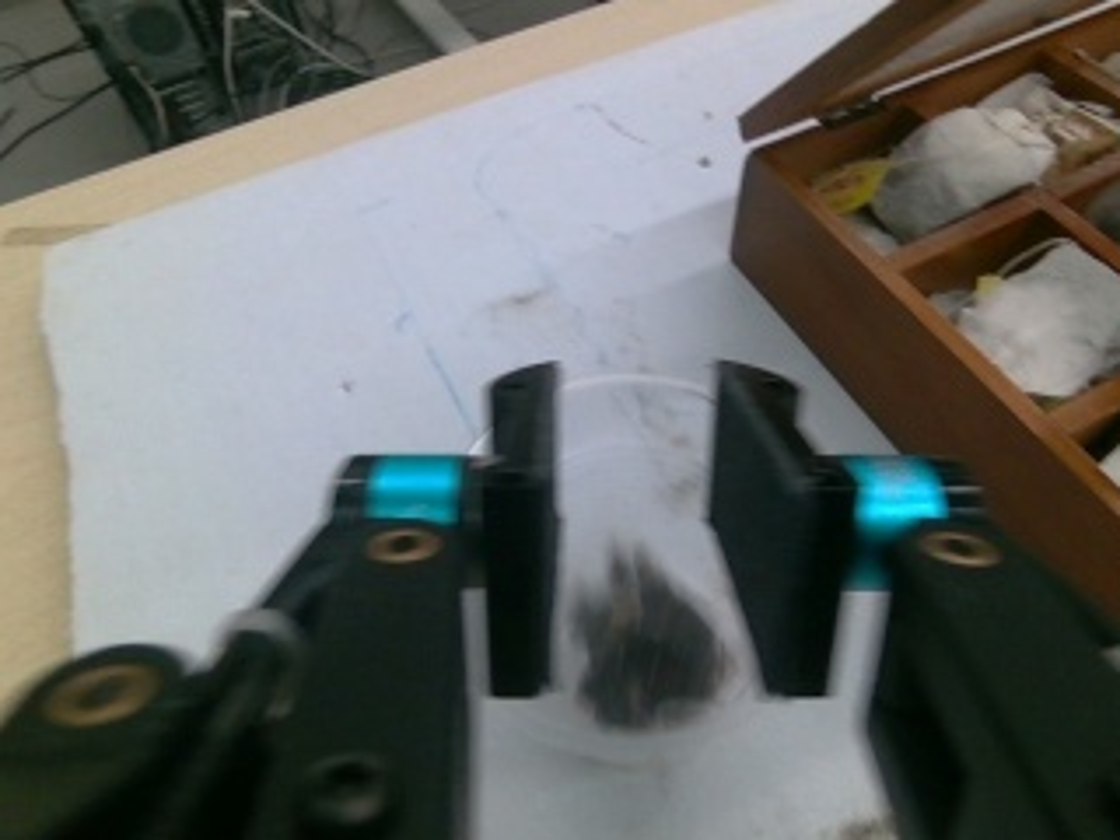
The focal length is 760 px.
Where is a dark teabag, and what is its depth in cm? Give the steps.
Position in the image: (656, 673)
Opposite edges: (582, 595), (695, 715)
Size in pixels = √((695 − 582)² + (715 − 595)²) = 165 px
Actual size ≈ 4.3 cm
Depth = focal length × actual size / size in pixels = 760 × 4.3 / 165 = 19.8 cm
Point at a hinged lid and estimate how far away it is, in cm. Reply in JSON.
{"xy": [841, 75], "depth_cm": 20.7}
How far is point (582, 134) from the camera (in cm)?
34.7
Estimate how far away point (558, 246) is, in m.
0.31
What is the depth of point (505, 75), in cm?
38.9
